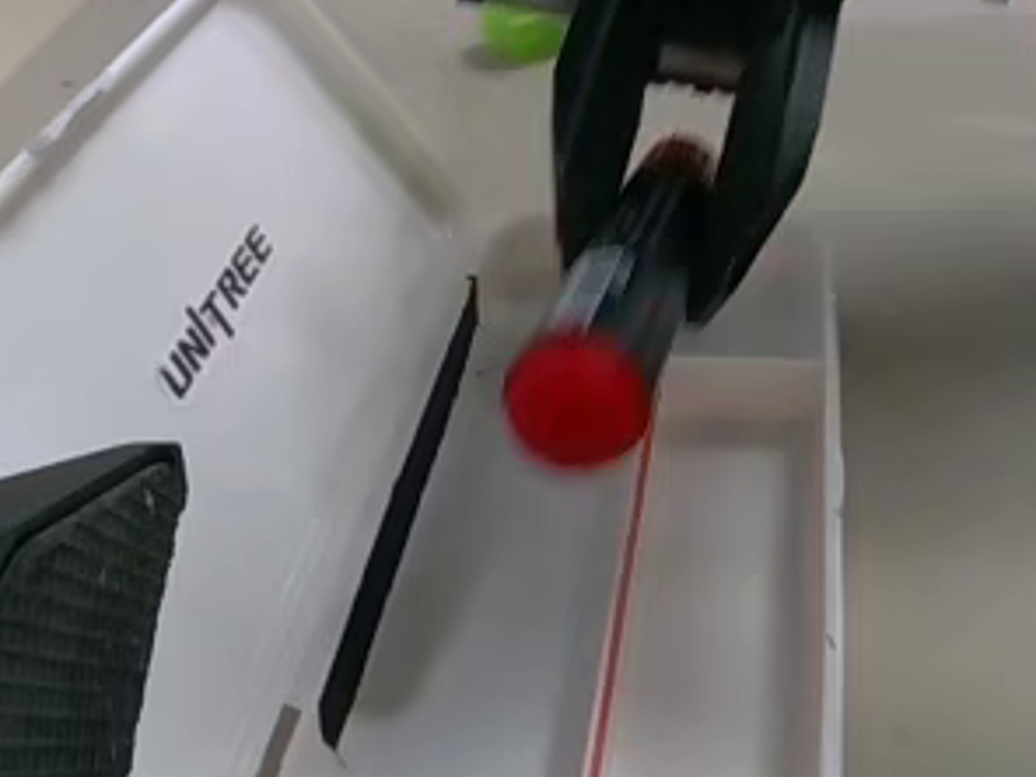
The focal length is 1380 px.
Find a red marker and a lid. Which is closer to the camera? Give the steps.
Red marker: at (586, 372), depth ≈ 19.9 cm
Lid: at (215, 264), depth ≈ 28.1 cm
Compare the depths: 19.9 < 28.1
Closer to the camera: red marker
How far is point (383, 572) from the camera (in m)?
0.275
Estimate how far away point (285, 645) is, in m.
0.256
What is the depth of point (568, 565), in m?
0.273
